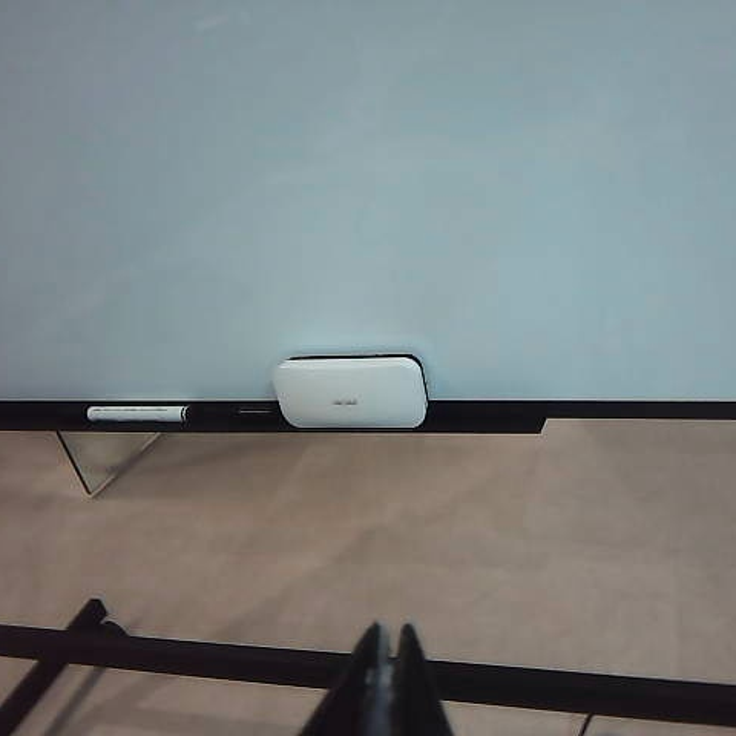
Question: how far is the whiteboard near [450, 184] in front of gripper along the direction its pointing
A rough figure will do. Tell me briefly.
Answer: About 424 mm, forward only.

